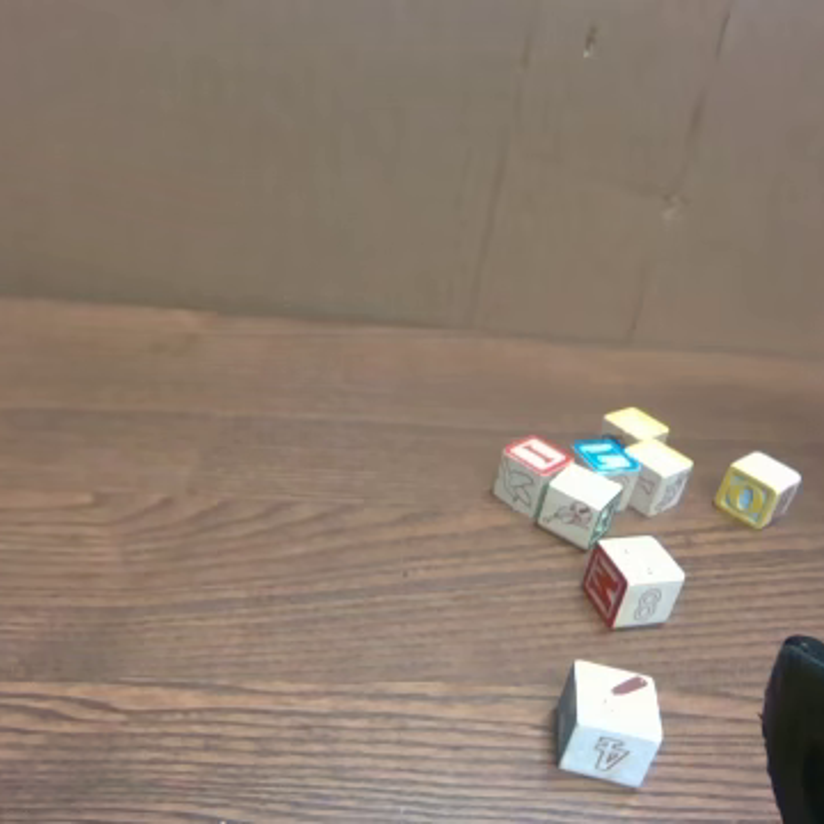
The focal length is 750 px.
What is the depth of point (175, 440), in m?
0.44
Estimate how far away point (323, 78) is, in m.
0.53
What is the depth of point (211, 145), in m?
0.55
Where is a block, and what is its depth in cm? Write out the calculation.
Location: (609, 731)
Endpoints: (595, 778), (622, 671)
Span in pixels = √((622 - 595)² + (778 - 671)²) = 110 px
Actual span ≈ 4.0 cm
Distance from the camera = focal length × actual span / span in pixels = 750 × 4.0 / 110 = 27.3 cm
